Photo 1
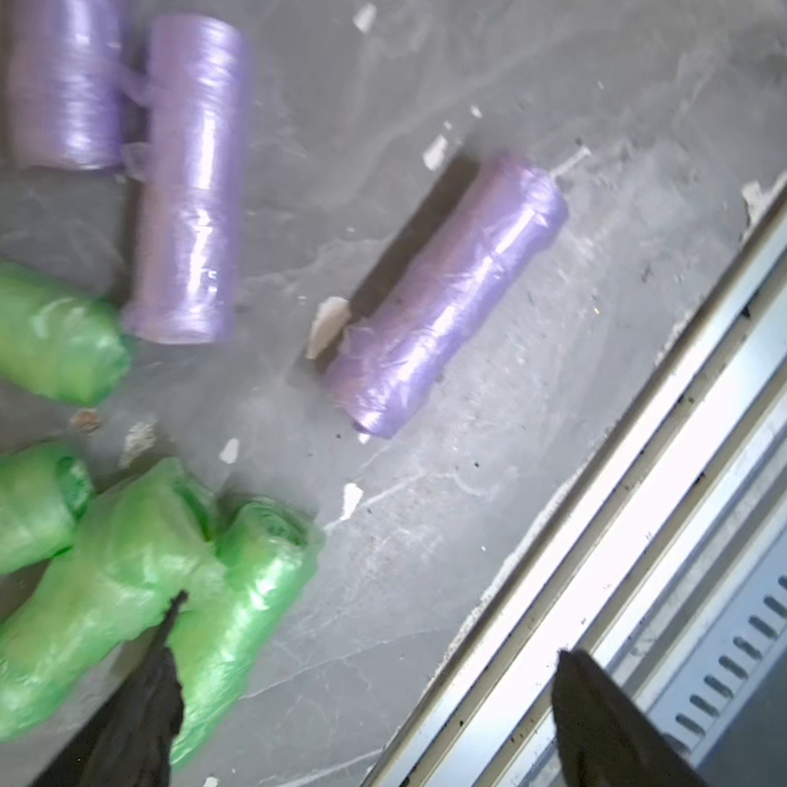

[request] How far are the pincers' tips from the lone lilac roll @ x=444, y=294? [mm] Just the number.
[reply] 126
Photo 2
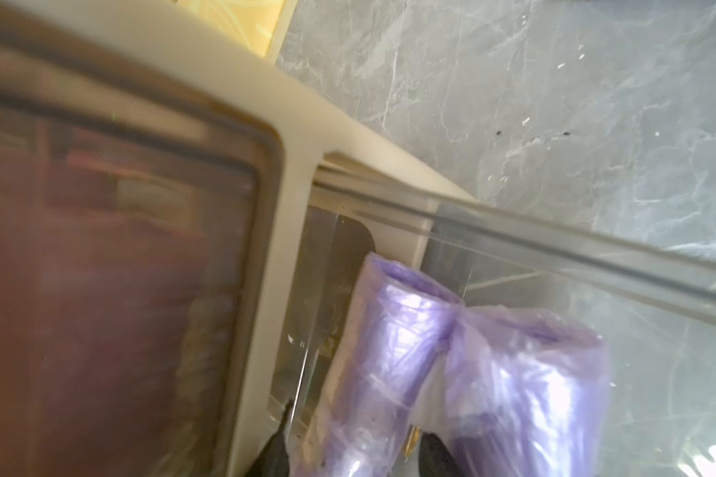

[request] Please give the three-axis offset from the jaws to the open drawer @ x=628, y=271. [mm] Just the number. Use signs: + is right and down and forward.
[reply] (139, -17, 77)
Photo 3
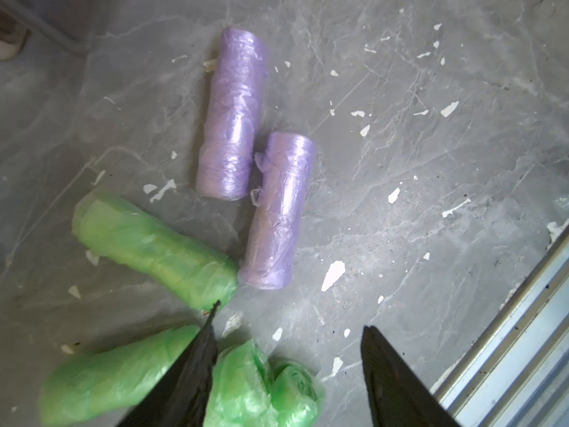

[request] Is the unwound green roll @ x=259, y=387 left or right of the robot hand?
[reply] left
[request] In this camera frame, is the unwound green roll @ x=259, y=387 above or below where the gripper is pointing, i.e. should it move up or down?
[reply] down
